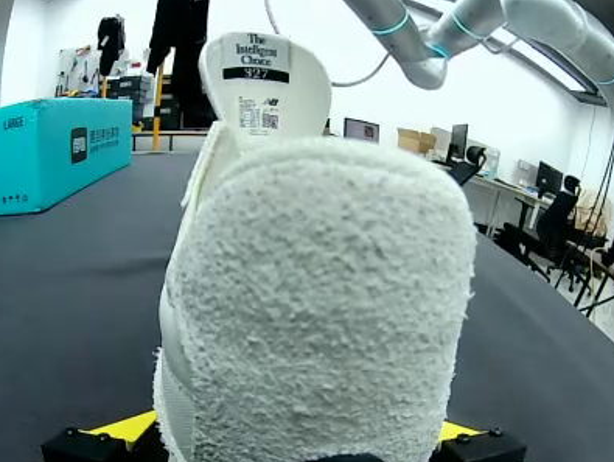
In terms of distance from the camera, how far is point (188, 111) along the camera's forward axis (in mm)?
2390

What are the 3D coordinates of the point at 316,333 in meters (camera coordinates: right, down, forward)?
(0.002, 0.016, 0.051)

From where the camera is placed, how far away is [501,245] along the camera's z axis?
303.2 centimetres

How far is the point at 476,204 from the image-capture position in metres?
3.734

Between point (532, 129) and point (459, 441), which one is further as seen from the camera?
point (532, 129)

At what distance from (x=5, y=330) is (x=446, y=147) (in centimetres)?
360.9

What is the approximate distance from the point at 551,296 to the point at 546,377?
0.656ft

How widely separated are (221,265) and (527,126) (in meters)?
4.780

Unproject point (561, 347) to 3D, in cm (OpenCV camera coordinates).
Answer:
(23.4, 9.0, 21.7)

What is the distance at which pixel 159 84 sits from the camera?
2.011 meters

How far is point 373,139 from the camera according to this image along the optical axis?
10.064 feet

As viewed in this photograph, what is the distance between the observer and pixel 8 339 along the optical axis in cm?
12.9

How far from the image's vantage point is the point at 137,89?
239.3 cm

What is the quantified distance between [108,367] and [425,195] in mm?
164

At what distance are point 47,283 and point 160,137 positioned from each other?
289.3 centimetres

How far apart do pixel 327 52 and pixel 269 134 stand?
326.7cm

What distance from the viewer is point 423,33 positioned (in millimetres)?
577

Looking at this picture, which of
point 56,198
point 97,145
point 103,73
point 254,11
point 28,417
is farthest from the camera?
point 254,11

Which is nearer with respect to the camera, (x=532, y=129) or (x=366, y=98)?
(x=366, y=98)

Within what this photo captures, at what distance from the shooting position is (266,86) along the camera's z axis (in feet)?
0.473

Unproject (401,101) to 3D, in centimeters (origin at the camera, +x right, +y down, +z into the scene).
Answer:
(99.0, -138.2, 317.6)

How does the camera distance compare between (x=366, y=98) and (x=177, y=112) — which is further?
(x=366, y=98)

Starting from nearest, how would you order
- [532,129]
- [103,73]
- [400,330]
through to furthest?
[400,330], [103,73], [532,129]
